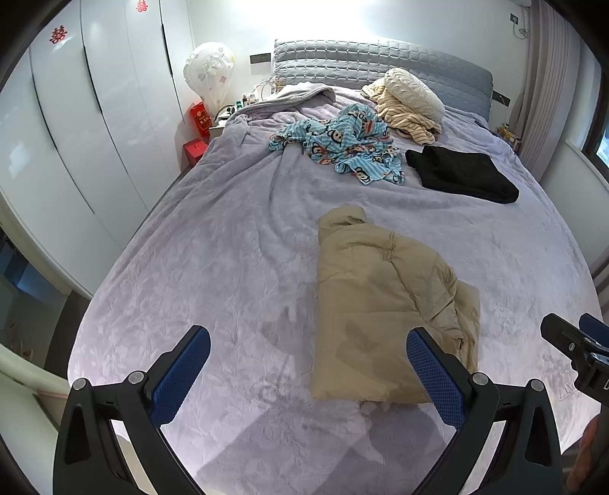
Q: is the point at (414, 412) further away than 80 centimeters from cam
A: no
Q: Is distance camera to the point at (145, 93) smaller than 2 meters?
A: yes
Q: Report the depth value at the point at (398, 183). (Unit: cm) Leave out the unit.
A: 70.7
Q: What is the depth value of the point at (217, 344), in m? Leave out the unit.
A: 0.406
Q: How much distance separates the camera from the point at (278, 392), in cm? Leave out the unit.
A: 35.0
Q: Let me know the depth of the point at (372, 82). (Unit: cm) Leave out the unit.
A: 124.4
